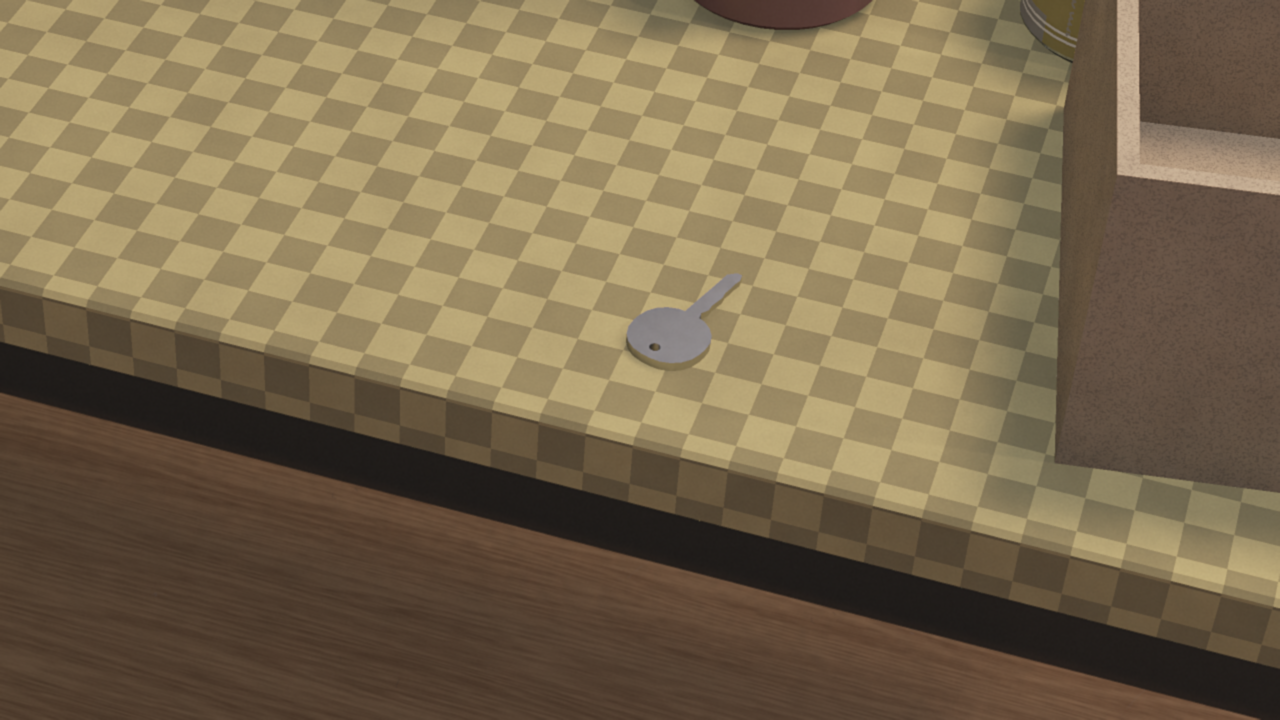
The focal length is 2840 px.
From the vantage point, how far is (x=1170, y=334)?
35.10 inches

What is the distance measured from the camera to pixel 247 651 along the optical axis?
191.3cm

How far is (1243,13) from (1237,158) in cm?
5.6

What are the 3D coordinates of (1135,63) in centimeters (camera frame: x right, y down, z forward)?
(15.7, -9.4, 89.8)

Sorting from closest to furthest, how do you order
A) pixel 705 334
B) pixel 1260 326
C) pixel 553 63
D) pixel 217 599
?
1. pixel 1260 326
2. pixel 705 334
3. pixel 553 63
4. pixel 217 599

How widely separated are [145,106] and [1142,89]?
1.219 ft

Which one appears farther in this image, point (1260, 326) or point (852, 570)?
point (852, 570)

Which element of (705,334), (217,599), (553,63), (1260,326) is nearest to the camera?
(1260,326)

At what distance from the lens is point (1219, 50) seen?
104.9 cm

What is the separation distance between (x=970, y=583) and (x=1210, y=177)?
0.159 metres

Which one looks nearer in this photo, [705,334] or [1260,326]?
[1260,326]

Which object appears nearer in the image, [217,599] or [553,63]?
[553,63]

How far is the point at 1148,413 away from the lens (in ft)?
2.998

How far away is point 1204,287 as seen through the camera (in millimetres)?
878

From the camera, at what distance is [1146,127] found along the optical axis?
1072 millimetres

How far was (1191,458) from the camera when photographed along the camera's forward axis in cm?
92.4

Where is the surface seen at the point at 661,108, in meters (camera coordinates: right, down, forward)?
(0.008, -0.095, 1.067)

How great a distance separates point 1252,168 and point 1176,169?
0.210 meters

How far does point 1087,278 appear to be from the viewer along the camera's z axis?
904mm

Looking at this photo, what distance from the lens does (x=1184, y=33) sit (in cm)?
104.6

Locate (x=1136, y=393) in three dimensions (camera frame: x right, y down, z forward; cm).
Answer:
(15.9, 1.1, 90.9)

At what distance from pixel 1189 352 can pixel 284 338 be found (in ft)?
0.982

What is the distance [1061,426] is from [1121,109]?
11.0cm
